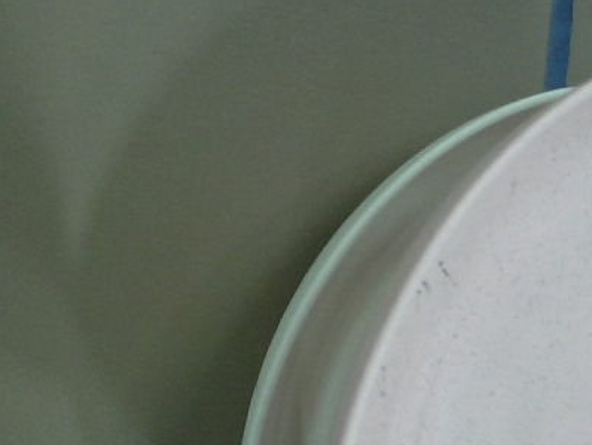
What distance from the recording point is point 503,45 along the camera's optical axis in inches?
8.48

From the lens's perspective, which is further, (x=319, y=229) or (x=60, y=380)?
(x=319, y=229)

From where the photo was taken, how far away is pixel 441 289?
189 millimetres

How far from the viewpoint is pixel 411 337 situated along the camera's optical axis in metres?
0.19

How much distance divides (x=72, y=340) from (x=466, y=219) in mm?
108

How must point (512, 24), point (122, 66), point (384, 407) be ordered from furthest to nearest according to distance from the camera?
point (512, 24) > point (384, 407) > point (122, 66)

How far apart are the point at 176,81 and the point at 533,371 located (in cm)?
13.1

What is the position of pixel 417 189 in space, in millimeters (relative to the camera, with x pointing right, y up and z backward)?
(34, 9, -197)

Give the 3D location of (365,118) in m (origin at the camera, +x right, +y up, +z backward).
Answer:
(0.020, 0.030, -0.200)

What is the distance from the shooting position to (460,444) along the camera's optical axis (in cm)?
20.1

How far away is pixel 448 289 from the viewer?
190 millimetres

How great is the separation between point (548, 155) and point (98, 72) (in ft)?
0.40

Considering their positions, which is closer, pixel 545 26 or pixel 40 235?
pixel 40 235

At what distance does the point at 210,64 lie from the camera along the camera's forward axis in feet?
0.58

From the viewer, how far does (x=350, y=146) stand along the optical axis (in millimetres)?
200

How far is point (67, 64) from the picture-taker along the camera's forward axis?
162 millimetres

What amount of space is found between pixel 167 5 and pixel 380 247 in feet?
0.28

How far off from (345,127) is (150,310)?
7.5 cm

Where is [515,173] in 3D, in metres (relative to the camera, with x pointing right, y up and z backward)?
(0.059, 0.013, -0.188)

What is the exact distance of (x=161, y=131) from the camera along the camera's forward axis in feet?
0.58

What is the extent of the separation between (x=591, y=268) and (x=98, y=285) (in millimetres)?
141

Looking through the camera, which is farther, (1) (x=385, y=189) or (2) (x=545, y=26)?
(2) (x=545, y=26)

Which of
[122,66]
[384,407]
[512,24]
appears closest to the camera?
[122,66]
